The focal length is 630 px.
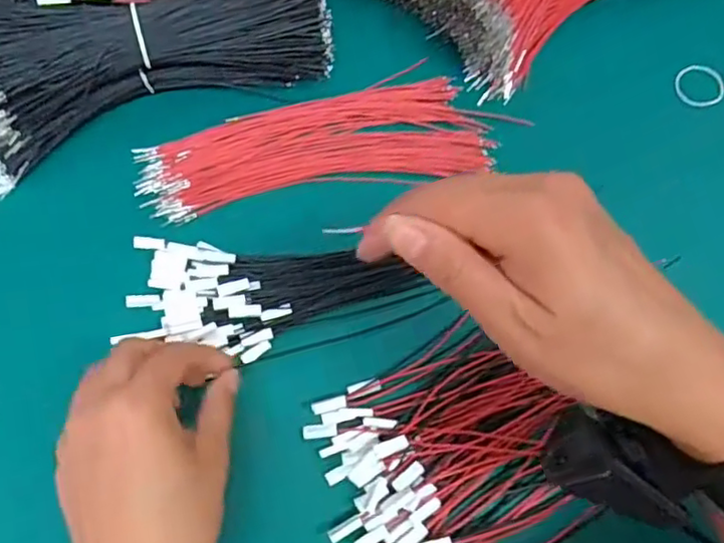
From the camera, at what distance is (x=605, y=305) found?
220mm

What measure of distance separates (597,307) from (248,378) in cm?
22.1

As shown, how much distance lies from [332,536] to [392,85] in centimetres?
29.9

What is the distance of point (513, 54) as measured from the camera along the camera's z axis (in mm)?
438

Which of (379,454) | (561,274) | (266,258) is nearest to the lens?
(561,274)

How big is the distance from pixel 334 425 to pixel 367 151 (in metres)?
0.183

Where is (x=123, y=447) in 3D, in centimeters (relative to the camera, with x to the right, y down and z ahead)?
(-10.2, 7.5, 26.2)

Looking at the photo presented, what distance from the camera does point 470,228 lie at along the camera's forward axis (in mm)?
234

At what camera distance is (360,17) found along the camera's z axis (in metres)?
0.442

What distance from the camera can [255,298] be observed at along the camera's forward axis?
38.4cm

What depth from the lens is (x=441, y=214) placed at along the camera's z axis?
0.785 ft

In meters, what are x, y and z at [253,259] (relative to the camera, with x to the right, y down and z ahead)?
(-0.068, -0.008, 0.392)

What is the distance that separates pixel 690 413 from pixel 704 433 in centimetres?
1.1

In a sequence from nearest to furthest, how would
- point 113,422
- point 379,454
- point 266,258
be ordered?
point 113,422, point 379,454, point 266,258

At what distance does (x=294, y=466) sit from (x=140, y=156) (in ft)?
0.733

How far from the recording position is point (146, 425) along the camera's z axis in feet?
0.881

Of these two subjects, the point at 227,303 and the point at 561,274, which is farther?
the point at 227,303

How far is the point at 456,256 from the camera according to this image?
23.4cm

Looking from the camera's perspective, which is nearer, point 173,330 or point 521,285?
point 521,285

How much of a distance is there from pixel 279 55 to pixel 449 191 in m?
0.220

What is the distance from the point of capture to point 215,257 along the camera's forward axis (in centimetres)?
38.8

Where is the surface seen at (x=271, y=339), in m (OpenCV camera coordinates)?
(-0.055, 0.041, 0.380)

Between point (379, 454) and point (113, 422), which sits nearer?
point (113, 422)
